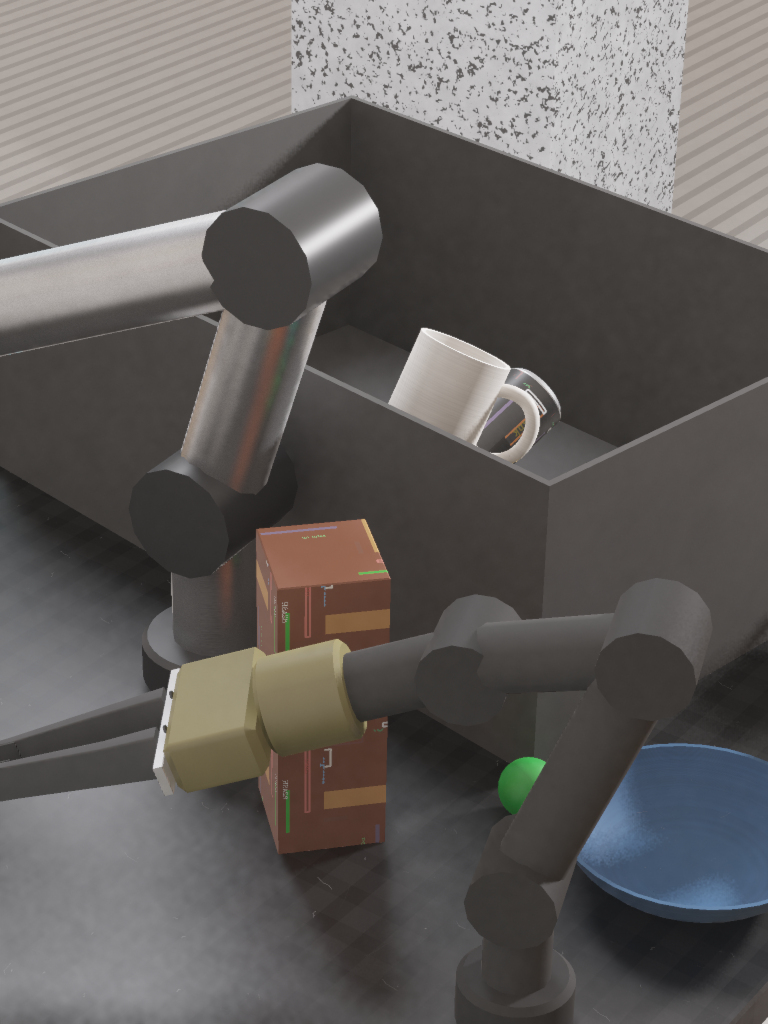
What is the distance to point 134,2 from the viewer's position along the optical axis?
604.6cm

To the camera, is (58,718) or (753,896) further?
(58,718)

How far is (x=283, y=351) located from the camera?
154.2 cm

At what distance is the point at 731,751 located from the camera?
1580 millimetres

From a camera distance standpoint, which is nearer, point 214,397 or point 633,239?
point 214,397

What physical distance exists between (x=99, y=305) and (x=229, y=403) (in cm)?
10.5

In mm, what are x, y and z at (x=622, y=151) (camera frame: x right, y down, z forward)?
(414, -626, 4233)

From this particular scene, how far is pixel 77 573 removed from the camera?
1.84m

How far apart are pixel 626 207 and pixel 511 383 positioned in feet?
0.75

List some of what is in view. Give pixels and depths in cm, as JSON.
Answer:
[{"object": "mug", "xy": [460, 390], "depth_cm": 168.5}]

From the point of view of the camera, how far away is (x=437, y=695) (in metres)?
1.36

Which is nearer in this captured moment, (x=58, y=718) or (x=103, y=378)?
(x=58, y=718)

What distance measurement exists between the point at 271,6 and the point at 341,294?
3981mm

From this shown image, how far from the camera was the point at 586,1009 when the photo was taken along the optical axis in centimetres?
141.7

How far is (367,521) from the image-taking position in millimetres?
1657

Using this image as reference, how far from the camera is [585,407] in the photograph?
203.9 cm

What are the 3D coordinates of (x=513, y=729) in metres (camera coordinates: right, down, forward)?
(0.086, 0.144, 1.617)

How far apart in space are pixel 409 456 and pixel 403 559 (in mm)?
80
